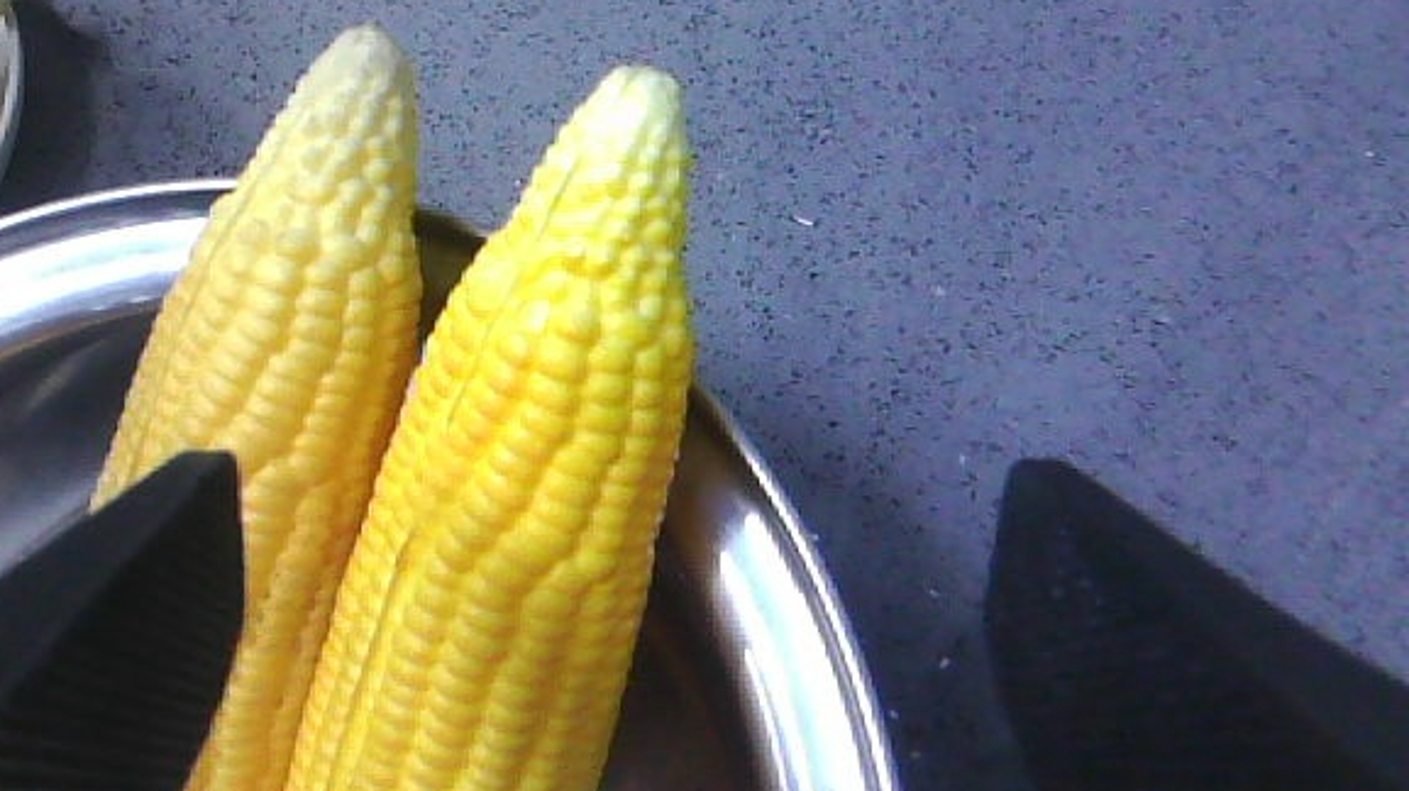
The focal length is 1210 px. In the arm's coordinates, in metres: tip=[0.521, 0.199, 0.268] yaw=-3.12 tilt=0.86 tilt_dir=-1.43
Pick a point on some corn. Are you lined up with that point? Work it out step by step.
Corn: at (489, 609)
Going straight down, the gripper lands at: (696, 687)
Offset right in the image ≈ -0.028 m
Offset up in the image ≈ 0.007 m
Image right, in the arm's axes = (cos(yaw), sin(yaw)) = (cos(-3.12), sin(-3.12)) = (-1.000, -0.022)
Image up, in the arm's axes = (-sin(yaw), cos(yaw)) = (0.022, -1.000)
Move = offset right × image right + offset up × image up = -0.028 × (-1.000, -0.022) + 0.007 × (0.022, -1.000) = (0.028, -0.006) m
Goal = tip + move = (0.521, 0.199) + (0.028, -0.006) = (0.549, 0.193) m
Length of the move = √(0.028² + (-0.006)²) = 0.029 m
Lined up (within 0.02 m)? 0.029 ≥ 0.02, so no
